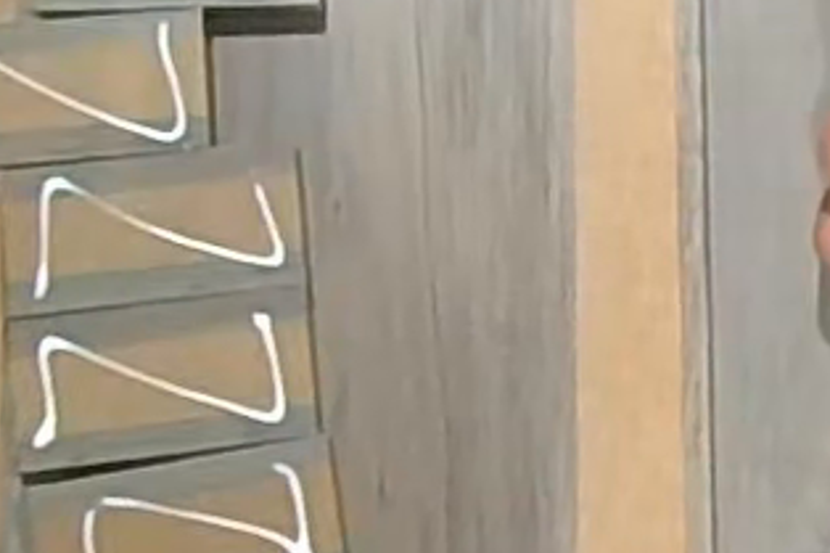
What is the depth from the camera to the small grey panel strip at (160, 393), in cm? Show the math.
Opposite edges: (4, 401), (312, 363)
Actual span parallel to the image plane ≈ 8.2 cm
Apparent span = √((312 - 4)² + (401 - 363)²) = 310 px
Focal length ≈ 1510 px
Depth = focal length · actual span / apparent span = 1510 · 8.2 / 310 = 39.9 cm
